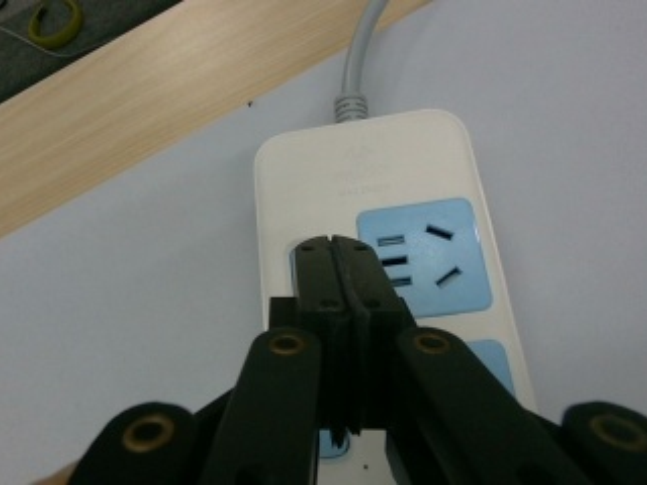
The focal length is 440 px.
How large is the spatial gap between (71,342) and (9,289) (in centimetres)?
4.0

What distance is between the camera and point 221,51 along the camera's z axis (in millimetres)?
229

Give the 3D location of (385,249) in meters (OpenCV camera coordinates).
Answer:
(0.018, 0.002, 0.132)

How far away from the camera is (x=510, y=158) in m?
0.17

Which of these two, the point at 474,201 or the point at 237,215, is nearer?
the point at 474,201

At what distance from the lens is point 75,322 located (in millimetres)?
168

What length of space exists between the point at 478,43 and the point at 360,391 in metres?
0.17

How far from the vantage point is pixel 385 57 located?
7.48 inches

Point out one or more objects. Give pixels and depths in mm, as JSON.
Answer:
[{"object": "blue socket", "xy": [423, 259], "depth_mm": 130}, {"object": "white power strip", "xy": [393, 182], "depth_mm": 139}]

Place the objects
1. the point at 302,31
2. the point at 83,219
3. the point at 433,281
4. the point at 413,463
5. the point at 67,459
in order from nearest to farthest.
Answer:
the point at 413,463 → the point at 433,281 → the point at 67,459 → the point at 83,219 → the point at 302,31

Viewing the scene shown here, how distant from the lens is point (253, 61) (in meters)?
0.23

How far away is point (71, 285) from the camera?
0.17 meters

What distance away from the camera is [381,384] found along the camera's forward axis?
0.263 feet

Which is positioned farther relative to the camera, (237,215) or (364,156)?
(237,215)

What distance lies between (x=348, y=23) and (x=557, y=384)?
0.19m

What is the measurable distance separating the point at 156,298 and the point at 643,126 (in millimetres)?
195

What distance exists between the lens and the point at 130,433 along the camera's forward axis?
0.181ft

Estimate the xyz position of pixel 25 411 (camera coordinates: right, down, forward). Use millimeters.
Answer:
(-114, 64, 159)
